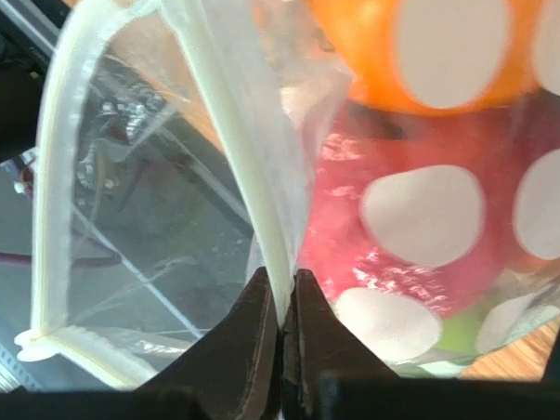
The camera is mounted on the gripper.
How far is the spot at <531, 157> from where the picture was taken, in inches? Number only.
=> 6.4
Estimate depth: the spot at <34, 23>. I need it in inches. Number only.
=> 16.3
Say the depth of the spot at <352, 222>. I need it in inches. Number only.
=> 6.7
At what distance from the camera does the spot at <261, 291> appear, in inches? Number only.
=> 4.8
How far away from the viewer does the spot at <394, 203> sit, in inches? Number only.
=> 6.5
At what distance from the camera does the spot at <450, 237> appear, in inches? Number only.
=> 6.7
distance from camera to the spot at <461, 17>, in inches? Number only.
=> 5.8
